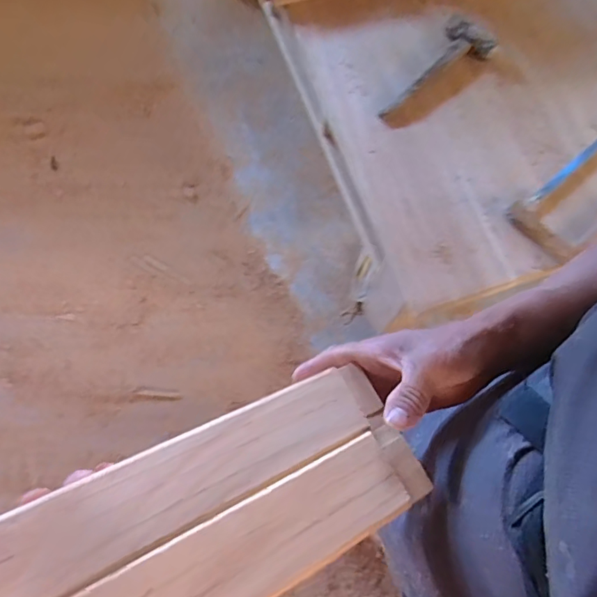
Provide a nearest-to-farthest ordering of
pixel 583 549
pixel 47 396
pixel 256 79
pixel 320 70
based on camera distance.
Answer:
pixel 583 549 → pixel 320 70 → pixel 47 396 → pixel 256 79

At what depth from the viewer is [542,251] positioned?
909 mm

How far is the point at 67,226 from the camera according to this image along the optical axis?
1550 millimetres

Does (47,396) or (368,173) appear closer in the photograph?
(368,173)

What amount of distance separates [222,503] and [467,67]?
1010 mm

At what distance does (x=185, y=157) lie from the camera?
1.605m

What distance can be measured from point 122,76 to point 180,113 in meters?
0.297

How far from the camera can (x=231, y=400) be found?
4.549 ft

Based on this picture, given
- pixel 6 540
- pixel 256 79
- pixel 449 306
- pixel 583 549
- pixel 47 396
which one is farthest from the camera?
pixel 256 79

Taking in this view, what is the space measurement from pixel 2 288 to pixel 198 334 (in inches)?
23.54

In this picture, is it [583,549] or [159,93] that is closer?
[583,549]

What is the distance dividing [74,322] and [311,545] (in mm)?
1329

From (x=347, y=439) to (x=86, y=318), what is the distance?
128.9 cm

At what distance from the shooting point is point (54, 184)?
1.575m

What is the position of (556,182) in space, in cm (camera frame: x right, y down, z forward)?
(51.4, -23.2, 94.1)

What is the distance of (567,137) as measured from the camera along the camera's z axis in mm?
986

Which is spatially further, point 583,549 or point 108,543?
point 108,543

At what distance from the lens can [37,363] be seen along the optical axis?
1.410 meters

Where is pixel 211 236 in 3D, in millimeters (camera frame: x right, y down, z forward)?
(-275, -197, 1543)

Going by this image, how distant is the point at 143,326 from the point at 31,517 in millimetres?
1211

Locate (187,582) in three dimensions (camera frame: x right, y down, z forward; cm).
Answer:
(-6.5, 16.6, 29.0)

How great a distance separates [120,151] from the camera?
1.625 metres

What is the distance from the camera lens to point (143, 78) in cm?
168.1
